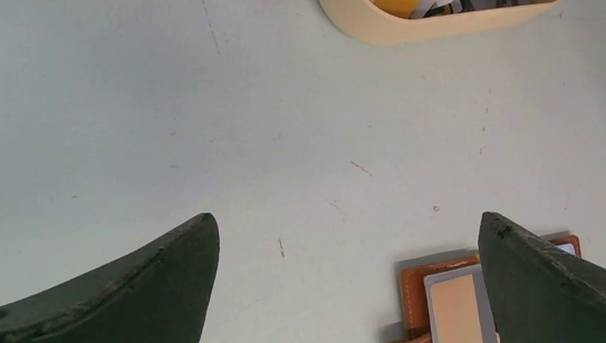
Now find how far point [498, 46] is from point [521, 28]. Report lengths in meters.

The distance from point [521, 28] to point [498, 46] is 0.03 metres.

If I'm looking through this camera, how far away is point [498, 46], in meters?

Measured from the camera, point [498, 46] is 0.34 metres away.

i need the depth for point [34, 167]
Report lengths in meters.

The scene depth at point [34, 167] is 0.23 metres.

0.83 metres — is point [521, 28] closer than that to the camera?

Yes.

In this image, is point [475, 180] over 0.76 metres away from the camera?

No.

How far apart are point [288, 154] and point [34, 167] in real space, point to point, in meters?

The vector from point [288, 154] to point [34, 167] has a length of 0.12 metres.

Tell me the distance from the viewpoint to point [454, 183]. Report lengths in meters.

Looking through the camera, point [454, 183] is about 0.31 metres away.

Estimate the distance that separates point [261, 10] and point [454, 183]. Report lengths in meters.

Going straight from point [261, 10] to point [454, 183] covers 0.16 metres.

